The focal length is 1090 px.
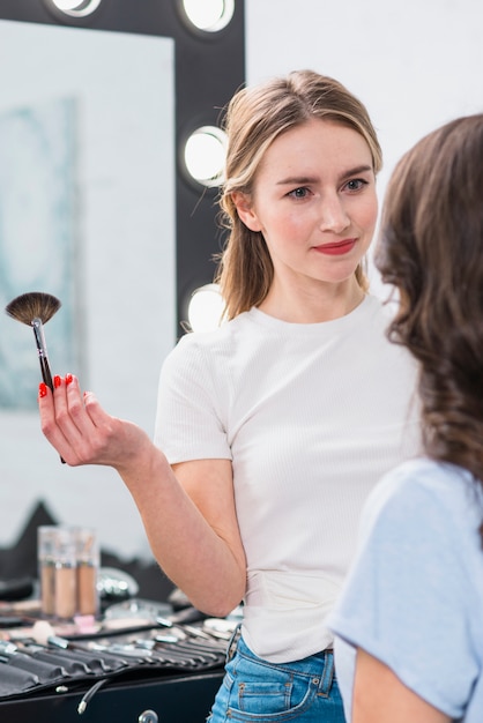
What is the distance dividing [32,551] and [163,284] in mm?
612

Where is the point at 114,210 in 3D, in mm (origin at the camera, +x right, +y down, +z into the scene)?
(-259, -309, 2230)

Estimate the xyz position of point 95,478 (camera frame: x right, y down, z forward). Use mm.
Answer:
(-303, 243, 2254)

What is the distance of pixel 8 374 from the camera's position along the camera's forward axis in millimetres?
2184

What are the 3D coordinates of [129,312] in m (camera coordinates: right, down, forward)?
(-0.23, -0.10, 2.25)

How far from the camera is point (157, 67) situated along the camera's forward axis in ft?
7.34

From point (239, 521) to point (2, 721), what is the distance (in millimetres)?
442

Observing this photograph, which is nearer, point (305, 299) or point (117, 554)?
point (305, 299)

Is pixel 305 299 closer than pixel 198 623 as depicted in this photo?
Yes

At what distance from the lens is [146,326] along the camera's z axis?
7.41 feet

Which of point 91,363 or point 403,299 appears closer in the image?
point 403,299

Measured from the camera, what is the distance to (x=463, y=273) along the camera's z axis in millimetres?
717

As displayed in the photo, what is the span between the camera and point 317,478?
1.26 m

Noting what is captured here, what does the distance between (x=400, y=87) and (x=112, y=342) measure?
113 cm

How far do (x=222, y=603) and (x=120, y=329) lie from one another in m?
1.03

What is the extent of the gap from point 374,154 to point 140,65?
0.99 meters

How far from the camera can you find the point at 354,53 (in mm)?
2832

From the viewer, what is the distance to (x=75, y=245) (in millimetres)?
2217

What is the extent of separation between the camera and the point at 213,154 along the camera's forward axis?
89.4 inches

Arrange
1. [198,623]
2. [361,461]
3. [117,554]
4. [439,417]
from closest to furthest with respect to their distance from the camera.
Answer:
1. [439,417]
2. [361,461]
3. [198,623]
4. [117,554]

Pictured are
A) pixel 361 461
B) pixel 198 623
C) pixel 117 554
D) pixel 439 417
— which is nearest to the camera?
pixel 439 417

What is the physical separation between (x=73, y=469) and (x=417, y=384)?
5.19ft

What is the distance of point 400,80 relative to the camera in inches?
111
